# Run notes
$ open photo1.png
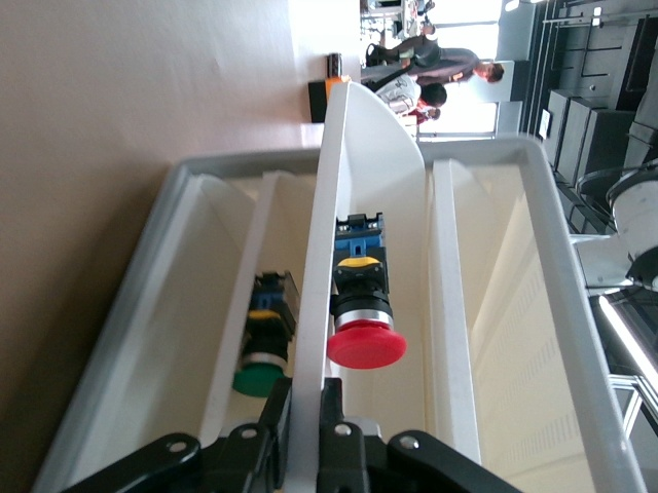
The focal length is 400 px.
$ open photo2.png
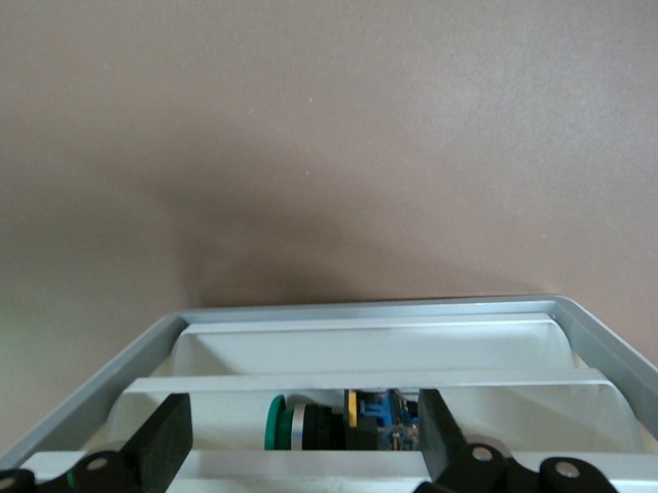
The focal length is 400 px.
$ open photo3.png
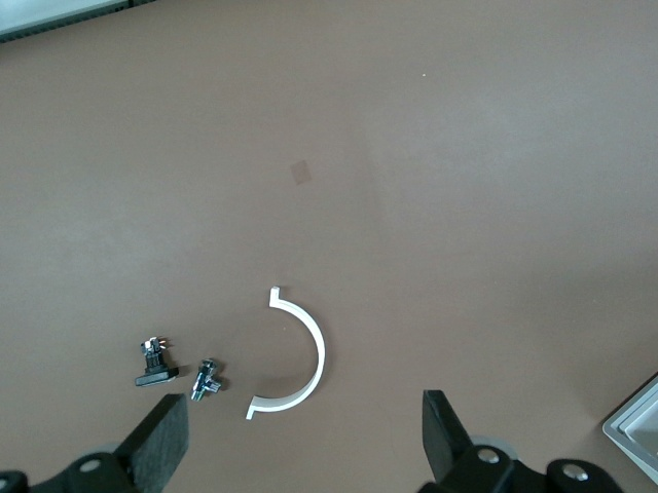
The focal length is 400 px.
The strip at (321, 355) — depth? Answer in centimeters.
I'd estimate 56.7 cm.
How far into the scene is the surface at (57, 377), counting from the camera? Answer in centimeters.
60.7 cm or so.
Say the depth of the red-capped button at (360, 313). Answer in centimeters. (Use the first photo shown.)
About 17.8 cm from the camera.
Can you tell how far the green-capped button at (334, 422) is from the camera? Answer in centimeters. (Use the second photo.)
Depth: 18.6 cm.
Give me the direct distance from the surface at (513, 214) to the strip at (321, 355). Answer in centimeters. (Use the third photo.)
Roughly 33.7 cm.
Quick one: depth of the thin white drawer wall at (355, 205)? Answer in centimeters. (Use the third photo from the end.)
Maybe 28.8 cm.
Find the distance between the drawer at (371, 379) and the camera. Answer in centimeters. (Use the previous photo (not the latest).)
That's 19.9 cm.
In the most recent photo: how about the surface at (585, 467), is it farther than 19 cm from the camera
No.
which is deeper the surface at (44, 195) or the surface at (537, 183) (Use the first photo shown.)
That would be the surface at (537, 183).
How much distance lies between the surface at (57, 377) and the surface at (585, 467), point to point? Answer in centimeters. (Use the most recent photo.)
Approximately 71.9 cm.
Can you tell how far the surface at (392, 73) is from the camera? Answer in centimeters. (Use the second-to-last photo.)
It's about 24.0 cm away.
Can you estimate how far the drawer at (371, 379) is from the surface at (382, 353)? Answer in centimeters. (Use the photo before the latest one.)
Approximately 6.5 cm.
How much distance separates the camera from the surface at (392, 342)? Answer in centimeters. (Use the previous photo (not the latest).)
Approximately 26.1 cm.
